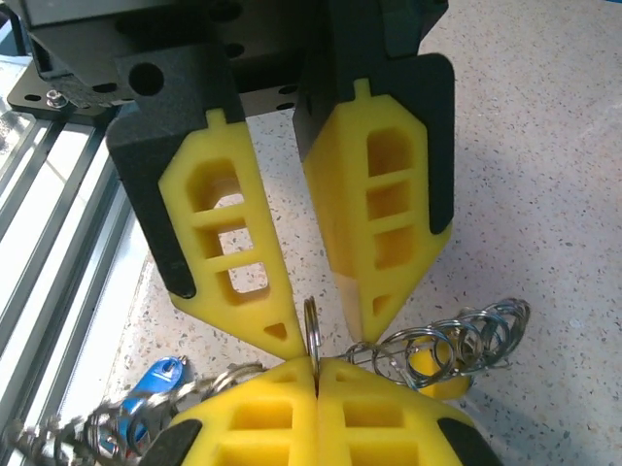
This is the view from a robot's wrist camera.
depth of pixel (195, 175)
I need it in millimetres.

77 millimeters

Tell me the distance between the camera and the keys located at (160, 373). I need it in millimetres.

197 millimeters

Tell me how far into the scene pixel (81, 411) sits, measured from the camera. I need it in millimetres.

190 millimeters

